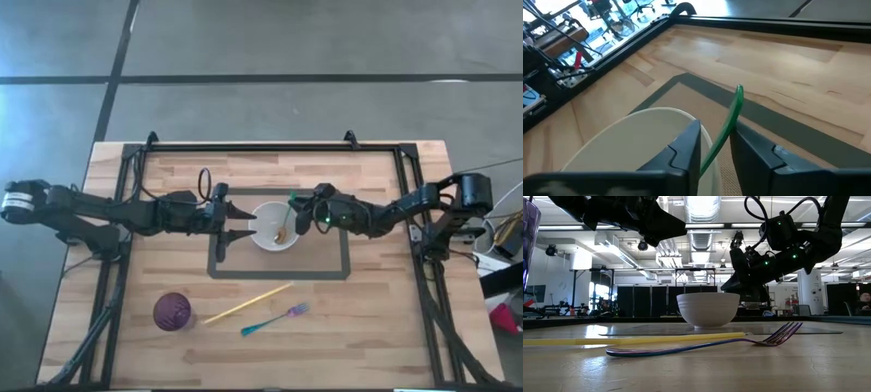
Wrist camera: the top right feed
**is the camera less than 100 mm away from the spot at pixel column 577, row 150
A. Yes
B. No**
B

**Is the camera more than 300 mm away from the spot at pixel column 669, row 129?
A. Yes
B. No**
B

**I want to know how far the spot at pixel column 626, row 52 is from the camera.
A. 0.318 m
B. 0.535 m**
B

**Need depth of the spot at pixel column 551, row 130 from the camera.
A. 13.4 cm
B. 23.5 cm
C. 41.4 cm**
C

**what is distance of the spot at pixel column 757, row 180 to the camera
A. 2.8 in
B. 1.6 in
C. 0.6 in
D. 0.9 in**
A

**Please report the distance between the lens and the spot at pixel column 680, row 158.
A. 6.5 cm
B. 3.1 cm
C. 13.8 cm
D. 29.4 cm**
A

